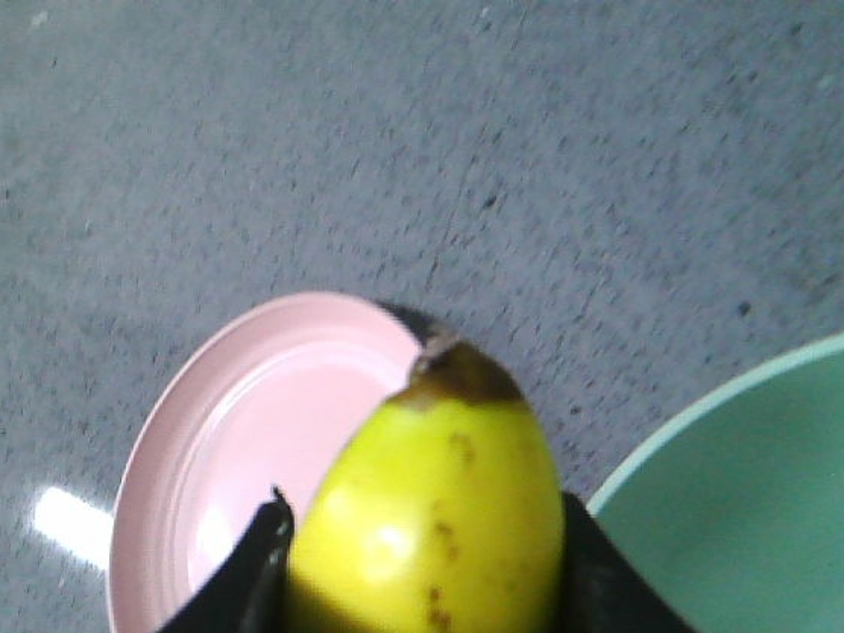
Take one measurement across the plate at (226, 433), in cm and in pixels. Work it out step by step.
True size ~ 18.5 cm
Edges: (110, 617), (352, 298)
Size in pixels = sqrt((352 - 110)**2 + (617 - 298)**2) = 400 px
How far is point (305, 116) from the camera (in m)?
0.454
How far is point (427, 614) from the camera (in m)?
0.080
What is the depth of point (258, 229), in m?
0.438
